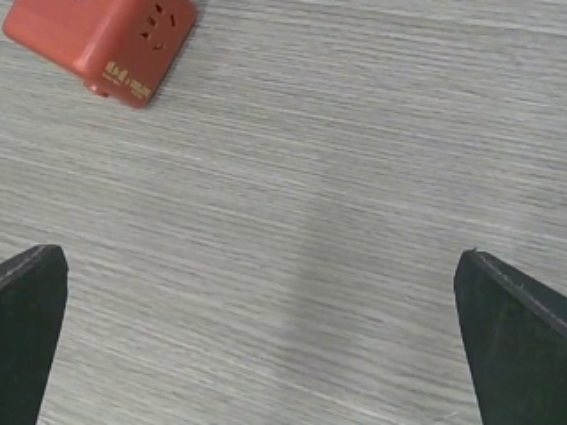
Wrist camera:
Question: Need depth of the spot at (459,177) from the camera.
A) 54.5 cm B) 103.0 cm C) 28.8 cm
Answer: C) 28.8 cm

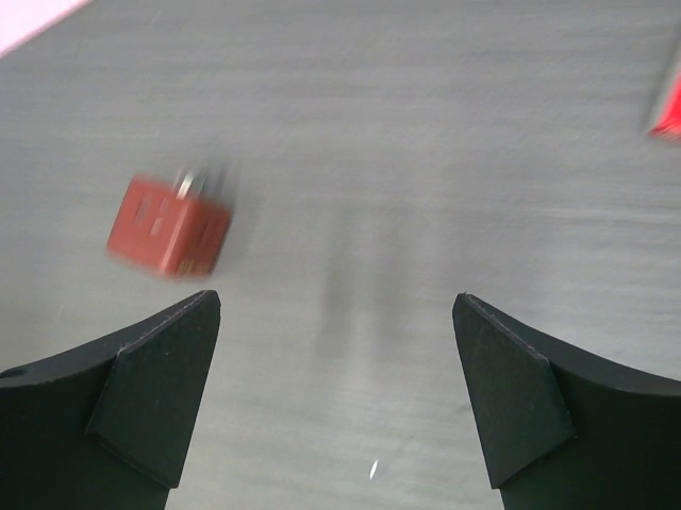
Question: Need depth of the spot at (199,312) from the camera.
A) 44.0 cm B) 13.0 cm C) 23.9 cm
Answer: B) 13.0 cm

